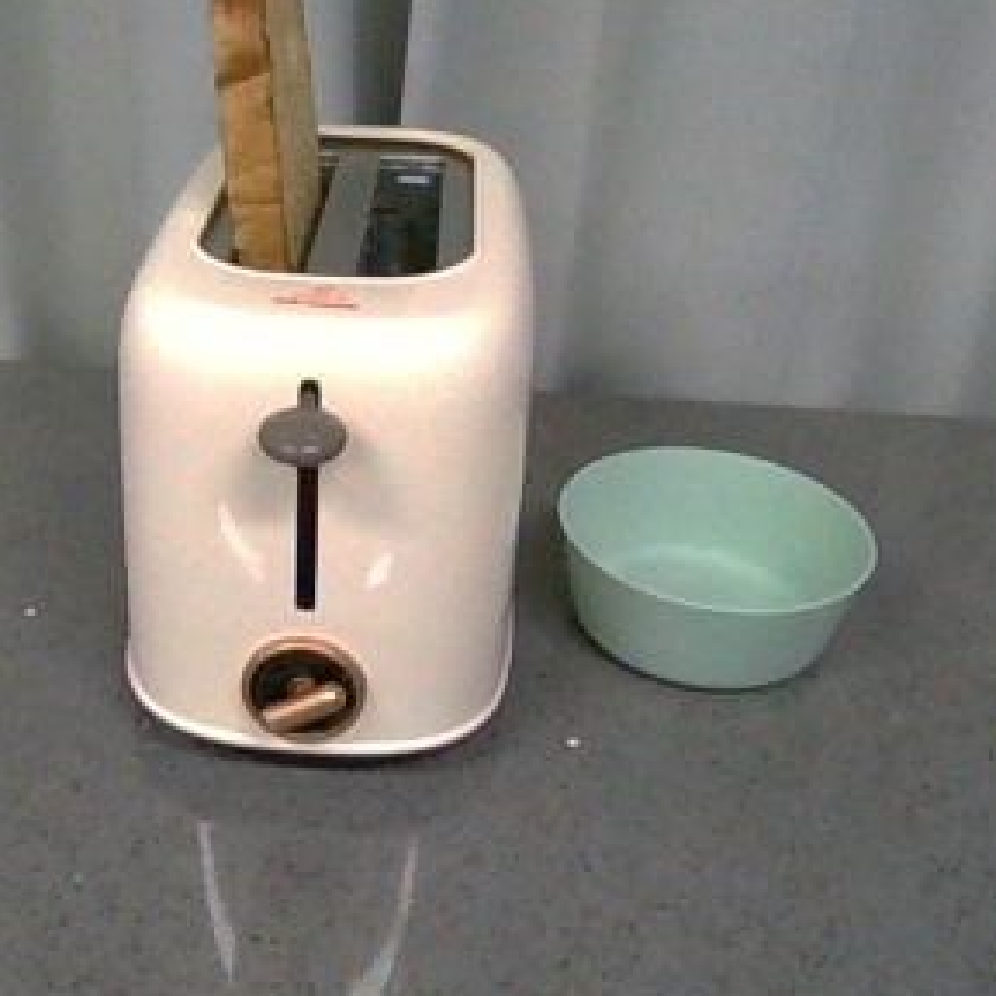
Need depth of the mint-green bowl from the camera. Answer in mm. A rough figure will do.
582
need width of the mint-green bowl
Answer in mm. A rough figure will do.
116
